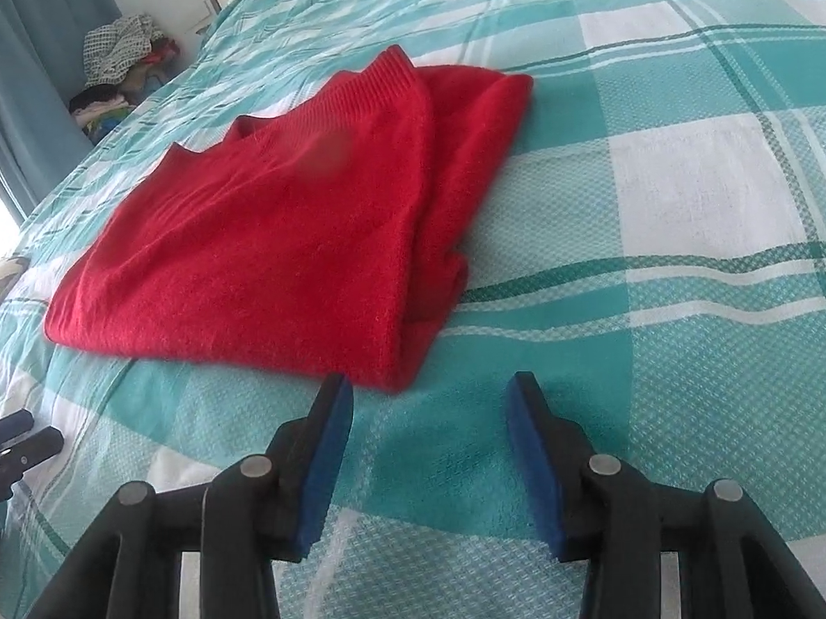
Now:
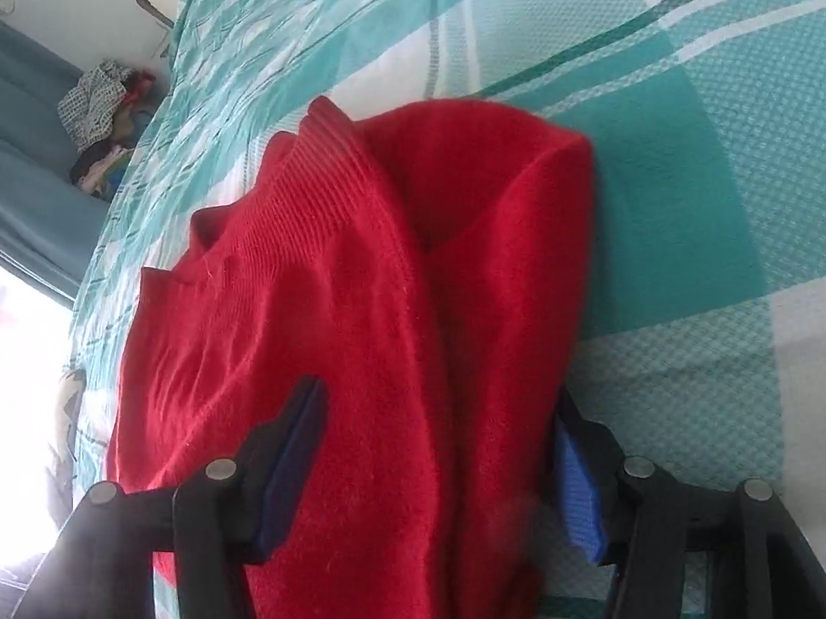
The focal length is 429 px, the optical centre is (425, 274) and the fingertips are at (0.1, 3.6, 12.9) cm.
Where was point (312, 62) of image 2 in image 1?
[369, 51]
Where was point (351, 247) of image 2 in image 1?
[391, 110]
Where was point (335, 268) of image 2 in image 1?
[374, 121]
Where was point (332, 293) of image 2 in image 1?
[369, 130]
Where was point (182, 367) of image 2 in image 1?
[202, 190]
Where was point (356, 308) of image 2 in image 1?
[383, 135]
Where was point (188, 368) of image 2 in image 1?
[209, 189]
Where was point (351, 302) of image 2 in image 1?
[381, 133]
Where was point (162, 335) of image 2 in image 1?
[176, 186]
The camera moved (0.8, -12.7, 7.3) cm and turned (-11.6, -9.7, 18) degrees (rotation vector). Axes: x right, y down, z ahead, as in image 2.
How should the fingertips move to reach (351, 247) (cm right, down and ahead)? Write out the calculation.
Same point in image 1: (391, 110)
Lens distortion: small
Corrected for the turn = (391, 110) rotated by (11.6, 9.7, -18) degrees = (395, 14)
Parallax in y = 14 - 247 = -233 px
Pixels from centre = 14 - 274 = -260 px
Depth = (focal length * move down - pixels from centre * move ahead) / parallax = (429 * (-12.7) - (-260) * 7.3) / (-233) = (-5448.3 - (-1898)) / (-233) = -3550.3 / (-233) = 15.2 cm
Right of the camera = (x - centre x) * depth / focal length = (351 - 425) * 15.2 / 429 = -2.6 cm
Down from the camera = (y - centre y) * depth / focal length = (247 - 274) * 15.2 / 429 = -1.0 cm
Offset = (right, down, depth) - fingertips = (-2.6, -1.0, 15.2) - (0.1, 3.6, 12.9) = (-2.7, -4.6, 2.3) cm
Is that point where the fingertips would close? no
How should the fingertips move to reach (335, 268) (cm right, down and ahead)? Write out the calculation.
Same point in image 1: (374, 121)
Lens distortion: small
Corrected for the turn = (374, 121) rotated by (11.6, 9.7, -18) degrees = (382, 33)
Parallax in y = 33 - 268 = -235 px
Pixels from centre = 33 - 274 = -241 px
Depth = (focal length * move down - pixels from centre * move ahead) / parallax = (429 * (-12.7) - (-241) * 7.3) / (-235) = (-5448.3 - (-1759.3)) / (-235) = -3689 / (-235) = 15.7 cm
Right of the camera = (x - centre x) * depth / focal length = (335 - 425) * 15.7 / 429 = -3.3 cm
Down from the camera = (y - centre y) * depth / focal length = (268 - 274) * 15.7 / 429 = -0.2 cm
Offset = (right, down, depth) - fingertips = (-3.3, -0.2, 15.7) - (0.1, 3.6, 12.9) = (-3.4, -3.8, 2.8) cm
Is that point where the fingertips would close? no
